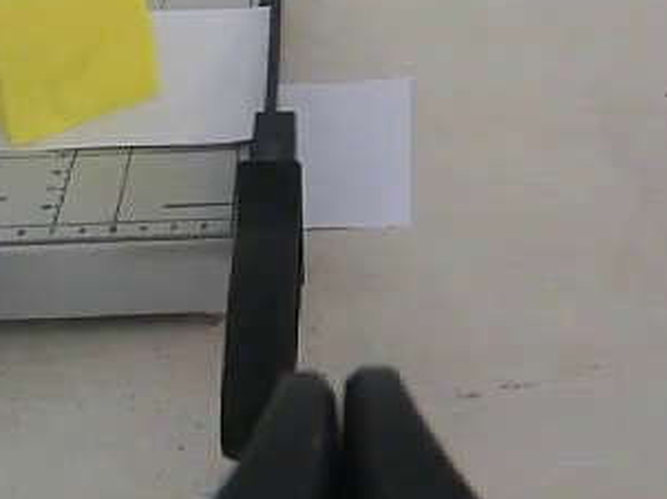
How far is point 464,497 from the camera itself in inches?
3.62

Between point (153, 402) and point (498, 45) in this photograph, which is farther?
point (498, 45)

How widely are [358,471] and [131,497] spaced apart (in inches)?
9.78

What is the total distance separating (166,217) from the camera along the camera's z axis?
0.370 metres

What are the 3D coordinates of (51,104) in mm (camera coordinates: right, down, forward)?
(-104, -54, 401)

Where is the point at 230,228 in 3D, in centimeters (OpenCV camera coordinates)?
(-3.4, -0.7, 36.5)

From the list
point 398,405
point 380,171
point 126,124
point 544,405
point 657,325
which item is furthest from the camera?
point 380,171

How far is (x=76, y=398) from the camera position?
1.184 ft

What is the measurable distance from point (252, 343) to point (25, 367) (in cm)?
11.5

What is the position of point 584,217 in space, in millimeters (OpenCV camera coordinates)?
(97, -13, 423)

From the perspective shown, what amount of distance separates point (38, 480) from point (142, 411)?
0.037 meters

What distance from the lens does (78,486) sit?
1.099 feet

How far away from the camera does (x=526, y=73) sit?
0.502 meters

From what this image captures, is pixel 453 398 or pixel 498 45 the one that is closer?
pixel 453 398

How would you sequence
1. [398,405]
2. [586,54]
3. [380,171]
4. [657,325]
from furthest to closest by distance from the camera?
[586,54], [380,171], [657,325], [398,405]

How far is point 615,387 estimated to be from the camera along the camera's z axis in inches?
14.09

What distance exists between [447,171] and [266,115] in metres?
0.087

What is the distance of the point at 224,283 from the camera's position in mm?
369

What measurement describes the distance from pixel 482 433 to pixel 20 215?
0.170 metres

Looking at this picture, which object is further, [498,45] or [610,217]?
[498,45]

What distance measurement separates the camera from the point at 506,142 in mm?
462

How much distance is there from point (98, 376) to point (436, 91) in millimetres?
210

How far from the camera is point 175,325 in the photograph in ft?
1.261
